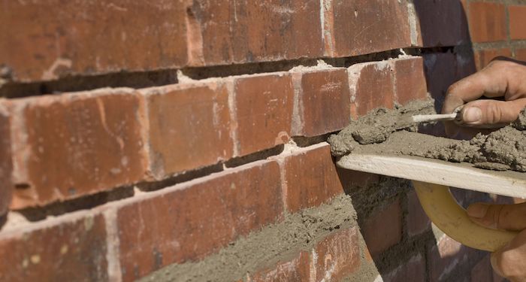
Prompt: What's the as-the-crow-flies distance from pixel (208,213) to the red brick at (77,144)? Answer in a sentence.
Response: In the real scene, pixel (208,213) and the red brick at (77,144) are separated by 14.6 cm, point to point.

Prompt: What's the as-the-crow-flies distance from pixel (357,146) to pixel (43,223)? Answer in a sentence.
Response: In the real scene, pixel (357,146) and pixel (43,223) are separated by 38.3 cm, point to point.

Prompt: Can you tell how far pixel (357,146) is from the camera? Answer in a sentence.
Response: The z-distance from the camera to pixel (357,146) is 86.9 cm.

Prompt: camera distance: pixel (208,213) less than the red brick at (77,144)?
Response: no

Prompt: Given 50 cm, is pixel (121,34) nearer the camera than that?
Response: no

